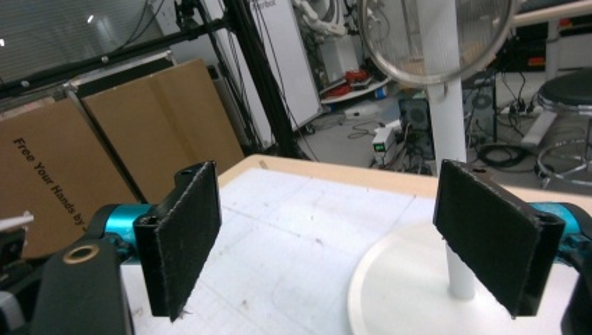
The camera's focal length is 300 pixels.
<question>I want to know how far pixel (242, 39) is from the camera.</question>
<answer>55.5 inches.</answer>
<question>Does pixel (115, 247) or the pole at pixel (447, 110) sit farther from the camera?</question>
<answer>The pole at pixel (447, 110).</answer>
<question>How far off is pixel (513, 76) from whoever took this picture?</question>
<answer>85.8 inches.</answer>
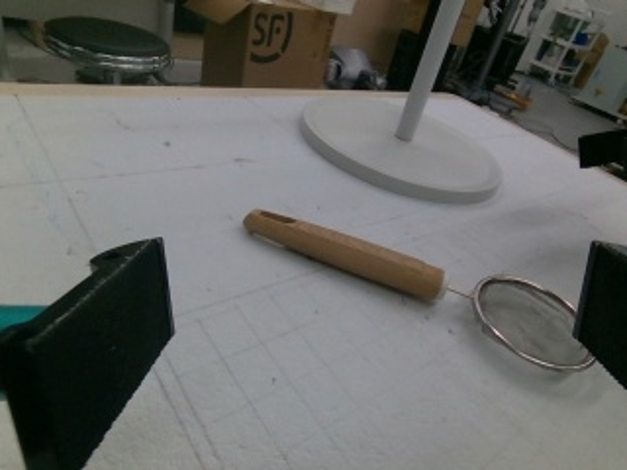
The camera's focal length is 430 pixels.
<question>I want to know how far the wooden handle at pixel (347, 255) is from the camera.</question>
<answer>9.6 inches.</answer>
<question>Does pixel (357, 200) or pixel (461, 57) sit farther from the camera?</question>
<answer>Pixel (461, 57).</answer>
<question>How far off is pixel (281, 353) from whoever took this picture?</question>
<answer>7.6 inches.</answer>
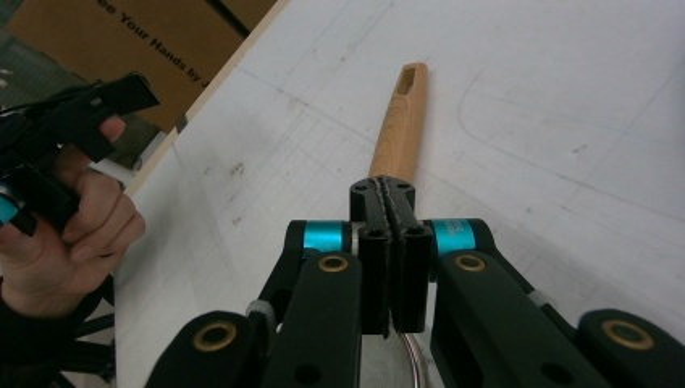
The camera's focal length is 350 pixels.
<question>I want to know how far pixel (63, 94) is from the camera.</question>
<answer>9.8 inches.</answer>
<question>Does pixel (142, 369) or the wooden handle at pixel (403, 122) sit farther from the camera?</question>
<answer>Pixel (142, 369).</answer>
<question>How far off is pixel (130, 238) from whoever took this picture?</question>
<answer>11.1 inches.</answer>
